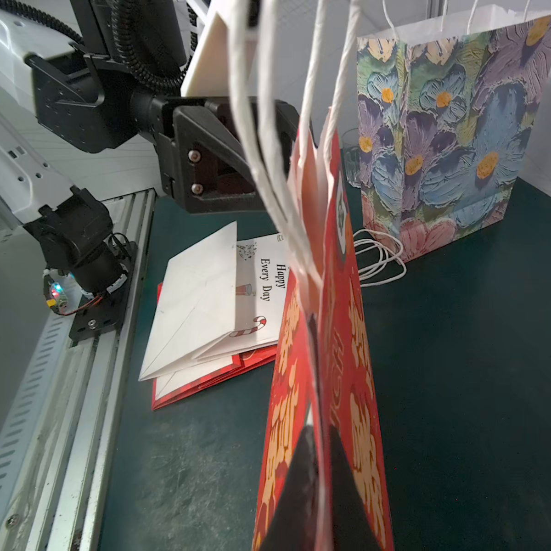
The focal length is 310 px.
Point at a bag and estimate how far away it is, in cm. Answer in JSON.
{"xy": [449, 85], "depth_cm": 34.0}
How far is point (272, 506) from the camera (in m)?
0.080
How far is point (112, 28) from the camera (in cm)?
19.6
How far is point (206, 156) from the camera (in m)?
0.205
